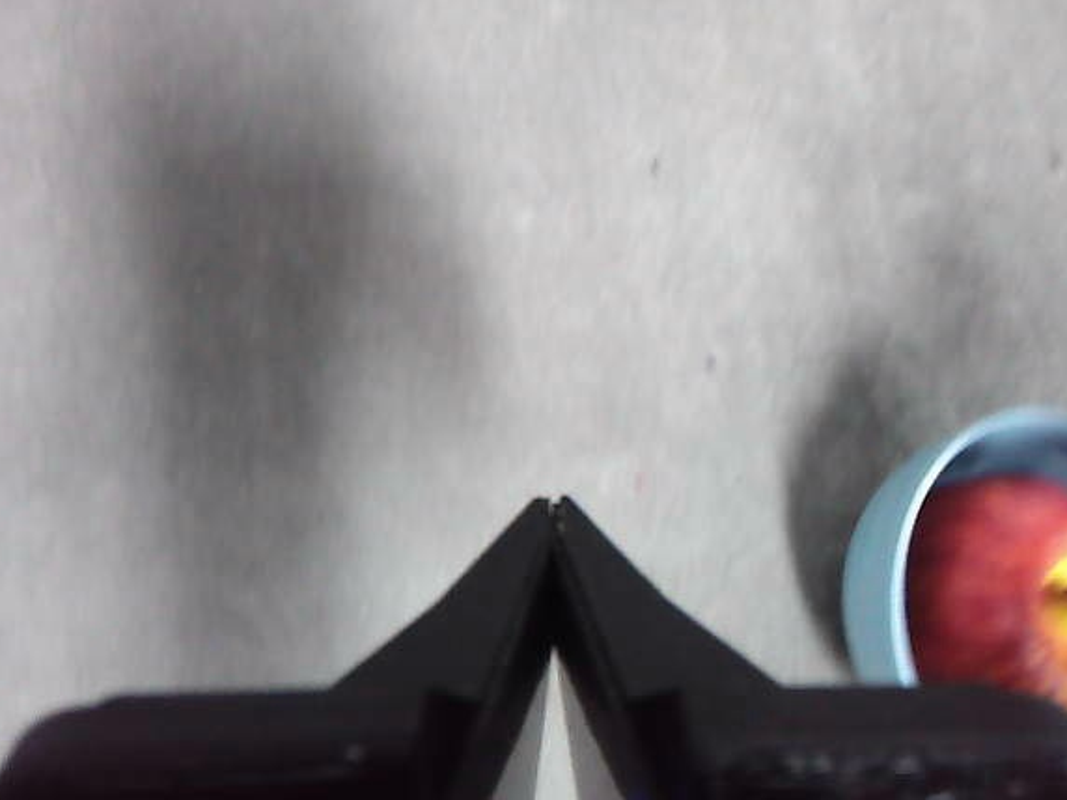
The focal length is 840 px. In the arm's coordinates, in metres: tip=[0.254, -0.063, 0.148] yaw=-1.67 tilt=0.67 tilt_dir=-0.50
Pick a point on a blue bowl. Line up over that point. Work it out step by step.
Blue bowl: at (1015, 441)
Going straight down, the gripper lands at: (418, 566)
Error right in the image ≈ 0.182 m
Error up in the image ≈ 0.037 m
Image right, in the arm's axes = (cos(yaw), sin(yaw)) = (cos(-1.67), sin(-1.67)) = (-0.099, -0.995)
Image up, in the arm's axes = (-sin(yaw), cos(yaw)) = (0.995, -0.099)
Move = error right · image right + error up · image up = 0.182 · (-0.099, -0.995) + 0.037 · (0.995, -0.099) = (0.019, -0.185) m
Goal = tip + move = (0.254, -0.063) + (0.019, -0.185) = (0.273, -0.248) m
Length of the move = √(0.019² + (-0.185)²) = 0.186 m
Lined up before moving (within 0.02 m)? 0.186 ≥ 0.02, so no
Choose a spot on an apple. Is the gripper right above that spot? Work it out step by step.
Apple: at (1019, 580)
Going straight down, the gripper lands at: (418, 566)
Error right in the image ≈ 0.165 m
Error up in the image ≈ -0.006 m
Image right, in the arm's axes = (cos(yaw), sin(yaw)) = (cos(-1.67), sin(-1.67)) = (-0.099, -0.995)
Image up, in the arm's axes = (-sin(yaw), cos(yaw)) = (0.995, -0.099)
Move = error right · image right + error up · image up = 0.165 · (-0.099, -0.995) + (-0.006) · (0.995, -0.099) = (-0.022, -0.164) m
Goal = tip + move = (0.254, -0.063) + (-0.022, -0.164) = (0.232, -0.227) m
Length of the move = √((-0.022)² + (-0.164)²) = 0.165 m
Lined up (within 0.02 m)? 0.165 ≥ 0.02, so no
